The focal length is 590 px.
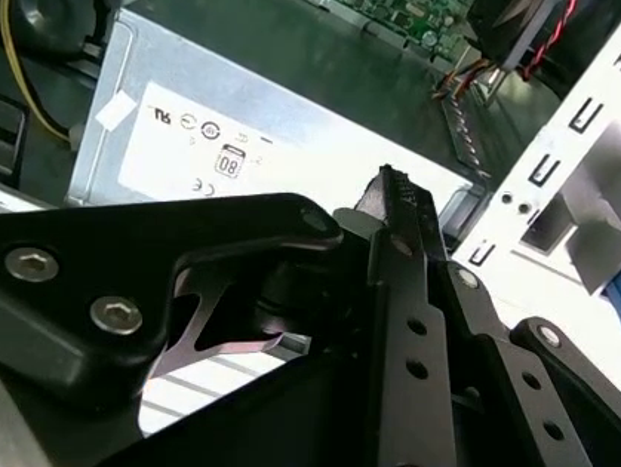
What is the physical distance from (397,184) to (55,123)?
202 mm

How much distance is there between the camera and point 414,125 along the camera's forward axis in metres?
0.232

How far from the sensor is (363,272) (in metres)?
0.116

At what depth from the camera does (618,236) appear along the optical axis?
36.6 cm

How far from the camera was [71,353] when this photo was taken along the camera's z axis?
0.237ft

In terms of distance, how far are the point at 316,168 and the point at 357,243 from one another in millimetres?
95

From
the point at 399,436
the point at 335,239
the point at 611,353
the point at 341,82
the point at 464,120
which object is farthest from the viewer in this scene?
the point at 611,353

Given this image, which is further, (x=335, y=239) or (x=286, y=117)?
(x=286, y=117)

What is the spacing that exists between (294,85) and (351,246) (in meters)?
0.103

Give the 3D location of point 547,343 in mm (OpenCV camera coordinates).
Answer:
(47, 22, 112)

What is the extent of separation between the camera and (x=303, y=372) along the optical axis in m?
0.089

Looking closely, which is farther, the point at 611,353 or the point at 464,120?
the point at 611,353

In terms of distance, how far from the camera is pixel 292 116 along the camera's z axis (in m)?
0.205

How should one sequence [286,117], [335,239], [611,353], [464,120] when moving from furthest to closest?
[611,353] > [464,120] > [286,117] > [335,239]

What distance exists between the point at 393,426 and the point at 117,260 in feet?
0.151

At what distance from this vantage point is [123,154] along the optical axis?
0.718 ft

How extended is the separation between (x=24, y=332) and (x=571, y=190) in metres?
0.363

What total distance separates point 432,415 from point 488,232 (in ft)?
0.460

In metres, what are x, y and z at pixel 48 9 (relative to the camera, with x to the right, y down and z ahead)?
(-0.148, -0.127, 0.344)

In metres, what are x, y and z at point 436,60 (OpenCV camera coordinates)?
(0.072, -0.099, 0.333)

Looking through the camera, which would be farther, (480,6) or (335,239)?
(480,6)

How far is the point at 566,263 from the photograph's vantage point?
40.3 cm

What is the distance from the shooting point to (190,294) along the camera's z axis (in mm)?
100
